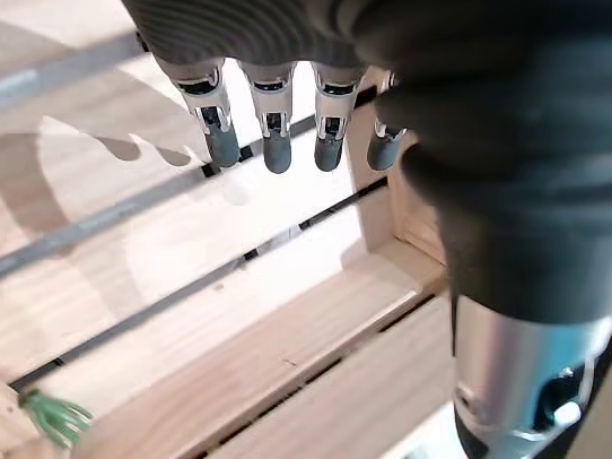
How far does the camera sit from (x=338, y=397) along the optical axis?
0.752 ft

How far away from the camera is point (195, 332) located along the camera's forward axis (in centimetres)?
26.4

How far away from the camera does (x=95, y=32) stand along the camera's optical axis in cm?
15.7

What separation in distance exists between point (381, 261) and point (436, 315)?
0.068 m

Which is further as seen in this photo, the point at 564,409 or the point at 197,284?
the point at 197,284

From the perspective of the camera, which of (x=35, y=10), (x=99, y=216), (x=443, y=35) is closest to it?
(x=443, y=35)

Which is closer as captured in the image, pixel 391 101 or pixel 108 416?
pixel 391 101

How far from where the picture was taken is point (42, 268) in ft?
0.628

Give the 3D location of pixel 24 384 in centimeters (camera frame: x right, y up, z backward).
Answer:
(-17.6, -9.7, -21.5)

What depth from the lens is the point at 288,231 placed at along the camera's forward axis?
0.263m

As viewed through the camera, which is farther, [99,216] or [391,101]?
[99,216]

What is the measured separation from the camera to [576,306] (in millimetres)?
50

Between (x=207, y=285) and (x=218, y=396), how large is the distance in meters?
0.079

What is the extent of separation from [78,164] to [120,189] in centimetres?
2.2

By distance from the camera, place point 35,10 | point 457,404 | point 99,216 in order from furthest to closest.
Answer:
point 99,216, point 35,10, point 457,404

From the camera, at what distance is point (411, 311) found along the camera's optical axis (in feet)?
0.893

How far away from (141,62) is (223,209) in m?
0.091

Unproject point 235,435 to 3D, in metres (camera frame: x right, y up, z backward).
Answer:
(-0.046, -0.135, -0.226)

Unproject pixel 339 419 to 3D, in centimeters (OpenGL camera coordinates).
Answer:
(2.1, -12.0, -21.8)

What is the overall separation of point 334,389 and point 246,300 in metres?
0.093

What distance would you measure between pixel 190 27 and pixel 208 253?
0.181 metres

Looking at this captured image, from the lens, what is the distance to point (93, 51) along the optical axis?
0.524 feet

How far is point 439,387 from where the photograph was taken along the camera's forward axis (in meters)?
0.222
